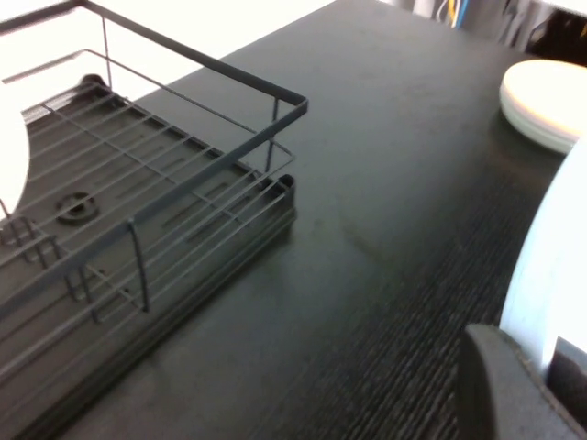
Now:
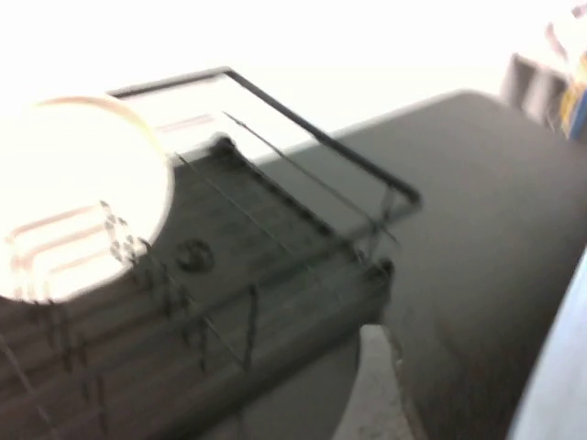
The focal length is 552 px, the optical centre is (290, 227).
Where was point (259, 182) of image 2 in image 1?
[137, 118]
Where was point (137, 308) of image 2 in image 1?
[12, 274]
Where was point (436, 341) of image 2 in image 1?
[346, 246]
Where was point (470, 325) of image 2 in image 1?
[378, 224]
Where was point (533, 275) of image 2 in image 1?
[434, 164]
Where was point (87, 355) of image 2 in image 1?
out of view
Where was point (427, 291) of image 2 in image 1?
[332, 199]
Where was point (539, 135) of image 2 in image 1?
[427, 28]
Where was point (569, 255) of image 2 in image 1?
[467, 138]
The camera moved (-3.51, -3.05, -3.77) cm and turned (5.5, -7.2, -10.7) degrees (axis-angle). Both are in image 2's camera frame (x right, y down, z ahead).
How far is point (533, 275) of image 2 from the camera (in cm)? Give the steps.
In image 1: (434, 164)
Lens distortion: small
Without the rotation = (434, 164) rotated by (-5.5, 7.2, 10.7) degrees = (515, 251)
Parallax in y = 251 − 275 = -24 px
Pixels from centre = 251 − 227 = 24 px
Depth = (focal length × move down − pixels from centre × move ahead) ÷ parallax = (552 × (-3.05) − 24 × (-3.77)) ÷ (-24) = (-1683.6 − (-90.48)) ÷ (-24) = -1593.12 ÷ (-24) = 66.4 cm
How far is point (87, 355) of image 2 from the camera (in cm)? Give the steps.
In image 1: out of view, so can't triangulate
Depth by eye ≈ 48.2 cm
